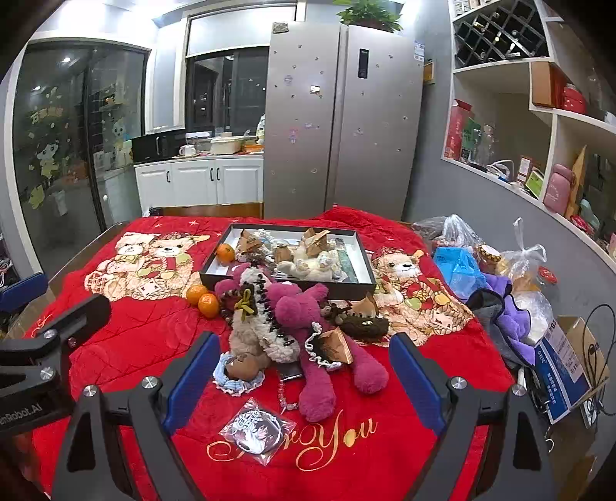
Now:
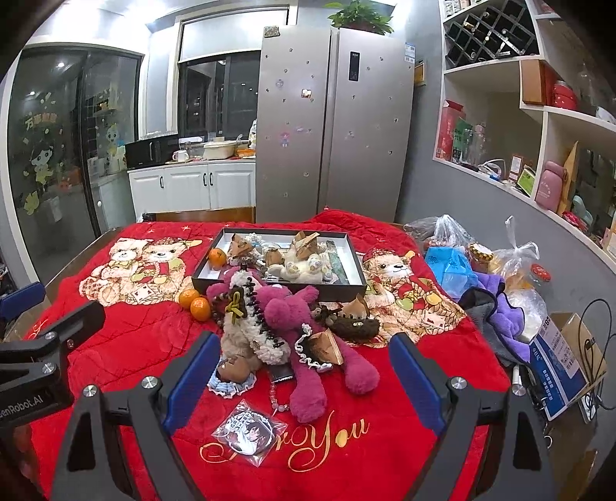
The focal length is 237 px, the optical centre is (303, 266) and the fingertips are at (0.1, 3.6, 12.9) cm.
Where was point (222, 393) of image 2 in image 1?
[230, 391]
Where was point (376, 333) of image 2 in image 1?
[385, 332]
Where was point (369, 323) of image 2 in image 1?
[378, 322]
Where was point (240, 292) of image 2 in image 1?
[251, 289]
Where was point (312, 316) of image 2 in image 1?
[322, 314]
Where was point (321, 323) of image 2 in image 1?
[330, 322]
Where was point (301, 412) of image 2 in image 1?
[310, 411]
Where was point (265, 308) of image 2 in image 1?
[275, 306]
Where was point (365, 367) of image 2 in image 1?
[374, 366]
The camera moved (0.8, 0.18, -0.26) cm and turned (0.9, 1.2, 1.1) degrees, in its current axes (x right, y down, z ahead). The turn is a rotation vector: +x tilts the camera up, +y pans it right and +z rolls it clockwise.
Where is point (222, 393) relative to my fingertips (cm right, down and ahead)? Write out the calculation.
Match in image 1: (230, 391)
Lens distortion: too large to triangulate
Estimated depth: about 24.9 cm
Right of the camera: about -9.9 cm
Down from the camera: about 15.6 cm
From the fingertips = (right, down, depth) - fingertips = (-9.9, 15.6, 24.9) - (0.1, 3.6, 12.9) = (-10.0, 12.0, 12.0) cm
Between the fingers? no
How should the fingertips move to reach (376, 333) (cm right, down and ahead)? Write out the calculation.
Match in image 1: (385, 332)
Lens distortion: small
Without the rotation = (385, 332) rotated by (-0.9, -1.2, -1.1) degrees = (381, 334)
Parallax in x = 381 - 376 = 5 px, too small to triangulate
Estimated depth: about 32.7 cm
Right of the camera: about 10.8 cm
Down from the camera: about 9.9 cm
From the fingertips = (right, down, depth) - fingertips = (10.8, 9.9, 32.7) - (0.1, 3.6, 12.9) = (10.7, 6.3, 19.8) cm
Between the fingers? no
